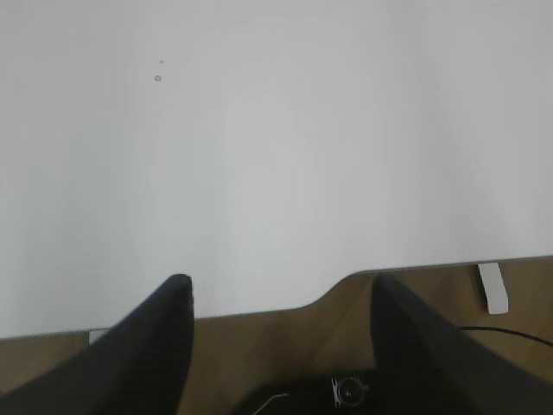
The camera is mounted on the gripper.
<question>Would you say pixel x=4, y=173 is behind pixel x=304, y=356, depth-wise, from the camera's view? Yes or no?</question>
<answer>no</answer>
<question>Would you say pixel x=274, y=325 is behind pixel x=33, y=15, depth-wise, from the camera's view? Yes or no?</question>
<answer>yes</answer>
<question>Would you say pixel x=9, y=194 is behind pixel x=397, y=218, depth-wise, from the camera's view? Yes or no?</question>
<answer>no</answer>
<question>Can you tell how far pixel x=155, y=168 is from the camera? Round it. Reply in plain English.</question>
<answer>As far as I can tell, pixel x=155, y=168 is 36 cm from the camera.</answer>
<question>What distance is there between pixel x=274, y=325 and pixel x=304, y=356? Round it. Reply in plain English.</question>
<answer>The 3D distance between pixel x=274, y=325 and pixel x=304, y=356 comes to 10 cm.</answer>
